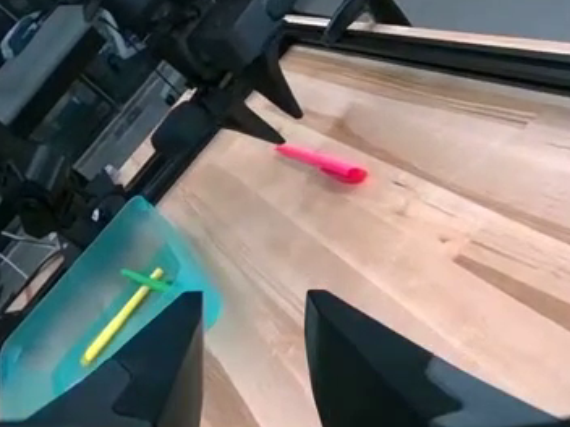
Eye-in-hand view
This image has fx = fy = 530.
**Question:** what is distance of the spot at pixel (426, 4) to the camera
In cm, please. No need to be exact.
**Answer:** 217

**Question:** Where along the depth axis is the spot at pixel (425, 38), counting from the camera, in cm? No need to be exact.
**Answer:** 51

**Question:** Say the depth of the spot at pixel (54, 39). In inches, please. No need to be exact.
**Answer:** 44

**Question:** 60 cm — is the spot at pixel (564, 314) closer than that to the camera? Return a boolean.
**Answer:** true

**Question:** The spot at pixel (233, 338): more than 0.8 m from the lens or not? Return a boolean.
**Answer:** false

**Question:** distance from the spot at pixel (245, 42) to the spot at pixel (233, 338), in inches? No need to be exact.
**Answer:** 10

